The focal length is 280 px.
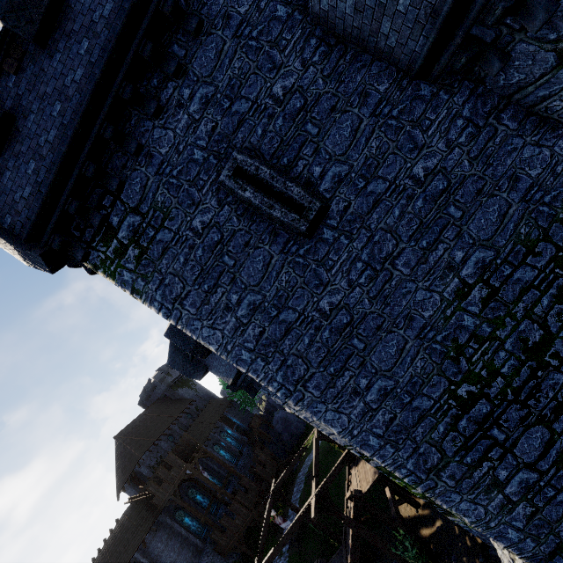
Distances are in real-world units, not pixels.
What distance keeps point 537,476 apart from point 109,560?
41148 millimetres

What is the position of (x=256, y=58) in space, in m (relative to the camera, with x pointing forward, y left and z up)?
(6.26, 0.56, 4.96)

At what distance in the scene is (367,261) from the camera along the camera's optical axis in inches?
248

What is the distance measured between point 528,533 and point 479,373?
12.5 ft

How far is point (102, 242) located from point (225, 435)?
45.9 m

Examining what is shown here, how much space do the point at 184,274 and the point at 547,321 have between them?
8.09 metres

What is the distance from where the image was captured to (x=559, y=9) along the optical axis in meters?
3.91

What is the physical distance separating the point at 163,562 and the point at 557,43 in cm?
4210

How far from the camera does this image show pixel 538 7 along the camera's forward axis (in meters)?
3.89

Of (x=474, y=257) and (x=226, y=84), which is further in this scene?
(x=226, y=84)

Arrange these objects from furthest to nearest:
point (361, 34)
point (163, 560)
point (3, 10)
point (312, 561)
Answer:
1. point (163, 560)
2. point (312, 561)
3. point (3, 10)
4. point (361, 34)

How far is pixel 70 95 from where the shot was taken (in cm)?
644

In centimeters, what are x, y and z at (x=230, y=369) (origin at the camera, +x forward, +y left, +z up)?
(1192, 218, -374)

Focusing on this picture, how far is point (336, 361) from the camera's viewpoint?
659 centimetres

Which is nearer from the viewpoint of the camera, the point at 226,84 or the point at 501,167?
the point at 501,167

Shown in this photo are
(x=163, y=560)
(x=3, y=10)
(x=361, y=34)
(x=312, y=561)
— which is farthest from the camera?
(x=163, y=560)

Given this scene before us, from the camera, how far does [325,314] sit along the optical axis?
6531mm

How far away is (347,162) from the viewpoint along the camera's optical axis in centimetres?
618

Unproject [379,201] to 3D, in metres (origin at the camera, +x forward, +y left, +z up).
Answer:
(6.15, -2.14, 1.74)

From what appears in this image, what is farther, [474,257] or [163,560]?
[163,560]

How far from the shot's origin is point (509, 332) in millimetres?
6008

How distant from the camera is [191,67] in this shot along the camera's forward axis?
21.3 feet

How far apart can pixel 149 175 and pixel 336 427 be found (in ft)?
25.0
